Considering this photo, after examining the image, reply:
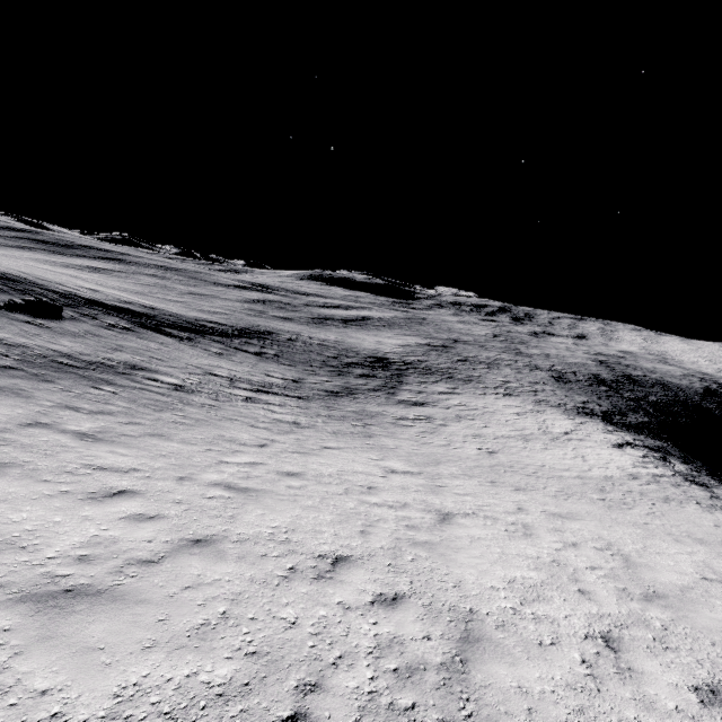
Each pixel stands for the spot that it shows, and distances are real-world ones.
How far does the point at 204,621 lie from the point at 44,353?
1597 centimetres

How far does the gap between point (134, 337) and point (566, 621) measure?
25571mm

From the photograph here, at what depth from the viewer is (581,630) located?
5426 millimetres

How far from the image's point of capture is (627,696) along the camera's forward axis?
14.0 ft

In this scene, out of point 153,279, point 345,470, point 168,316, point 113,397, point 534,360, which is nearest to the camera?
point 345,470

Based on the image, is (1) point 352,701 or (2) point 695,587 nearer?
(1) point 352,701

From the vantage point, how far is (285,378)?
25859 mm

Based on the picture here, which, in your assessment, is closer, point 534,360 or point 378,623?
point 378,623

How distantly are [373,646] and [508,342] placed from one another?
72.5 m

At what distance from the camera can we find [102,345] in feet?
63.2

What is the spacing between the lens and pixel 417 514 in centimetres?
892

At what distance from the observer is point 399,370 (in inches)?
1437

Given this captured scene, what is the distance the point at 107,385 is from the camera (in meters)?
13.7

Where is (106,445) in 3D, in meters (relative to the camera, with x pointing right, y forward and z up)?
(-6.09, 8.65, -2.01)

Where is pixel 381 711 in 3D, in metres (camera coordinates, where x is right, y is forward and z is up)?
(0.20, 3.45, -3.35)

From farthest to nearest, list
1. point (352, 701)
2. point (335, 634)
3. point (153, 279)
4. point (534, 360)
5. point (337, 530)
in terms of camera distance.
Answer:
point (153, 279), point (534, 360), point (337, 530), point (335, 634), point (352, 701)

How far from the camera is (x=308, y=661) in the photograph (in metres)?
3.83

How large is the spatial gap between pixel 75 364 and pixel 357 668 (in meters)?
16.3

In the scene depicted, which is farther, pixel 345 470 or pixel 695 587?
pixel 345 470

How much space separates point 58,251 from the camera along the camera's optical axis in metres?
77.8

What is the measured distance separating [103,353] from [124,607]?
58.0ft

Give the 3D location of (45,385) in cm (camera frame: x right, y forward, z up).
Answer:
(-1004, 1150, -77)

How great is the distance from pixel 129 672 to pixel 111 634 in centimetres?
54
